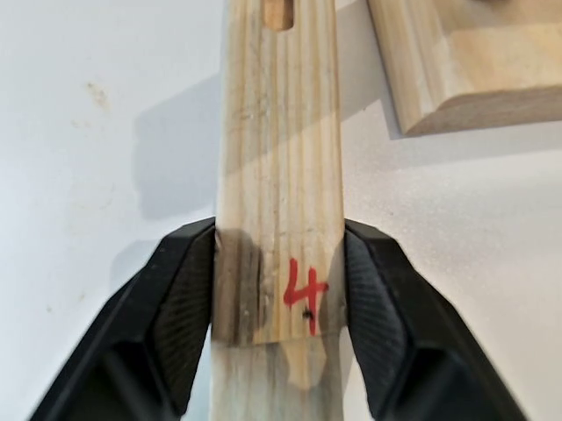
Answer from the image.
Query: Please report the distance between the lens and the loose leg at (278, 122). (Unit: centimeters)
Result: around 9.0 centimeters
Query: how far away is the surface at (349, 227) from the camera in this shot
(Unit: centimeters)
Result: around 8.7 centimeters
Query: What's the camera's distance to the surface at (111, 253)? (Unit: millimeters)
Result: around 112 millimeters
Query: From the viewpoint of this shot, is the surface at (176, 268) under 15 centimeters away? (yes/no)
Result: yes
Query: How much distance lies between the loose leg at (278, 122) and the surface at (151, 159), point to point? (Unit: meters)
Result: around 0.065 meters
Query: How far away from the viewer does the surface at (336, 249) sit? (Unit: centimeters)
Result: around 8.2 centimeters
